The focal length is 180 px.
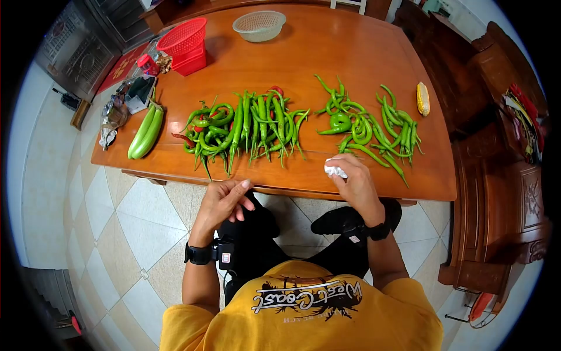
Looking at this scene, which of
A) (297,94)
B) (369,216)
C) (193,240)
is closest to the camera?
(193,240)

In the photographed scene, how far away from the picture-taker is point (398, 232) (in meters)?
0.845

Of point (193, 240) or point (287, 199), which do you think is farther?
point (287, 199)

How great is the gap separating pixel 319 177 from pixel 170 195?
0.952m

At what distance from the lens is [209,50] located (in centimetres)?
51.1

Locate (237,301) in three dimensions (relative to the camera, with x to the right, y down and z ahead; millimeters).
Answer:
(-67, 188, 215)

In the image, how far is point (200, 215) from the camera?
0.271 meters

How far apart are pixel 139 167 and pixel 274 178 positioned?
15.92 inches

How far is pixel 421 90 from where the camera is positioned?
39.9 cm

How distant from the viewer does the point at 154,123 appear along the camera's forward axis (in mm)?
408

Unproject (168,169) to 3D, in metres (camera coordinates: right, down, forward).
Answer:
(-0.294, -0.015, 0.399)

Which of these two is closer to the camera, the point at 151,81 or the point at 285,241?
the point at 151,81

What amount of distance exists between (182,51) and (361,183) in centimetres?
60.4

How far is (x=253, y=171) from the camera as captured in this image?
0.387 m

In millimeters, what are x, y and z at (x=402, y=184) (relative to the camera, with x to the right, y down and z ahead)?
(290, 20, 366)

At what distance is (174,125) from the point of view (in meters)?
0.428

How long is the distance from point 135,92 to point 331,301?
29.77 inches

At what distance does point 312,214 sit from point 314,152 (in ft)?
1.872

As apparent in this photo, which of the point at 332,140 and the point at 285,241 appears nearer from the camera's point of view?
the point at 332,140

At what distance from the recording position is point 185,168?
1.300 ft

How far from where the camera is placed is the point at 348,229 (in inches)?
12.64

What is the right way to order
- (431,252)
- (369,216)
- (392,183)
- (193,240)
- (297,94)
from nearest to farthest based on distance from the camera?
(193,240), (369,216), (392,183), (297,94), (431,252)

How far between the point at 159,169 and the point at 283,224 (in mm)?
635
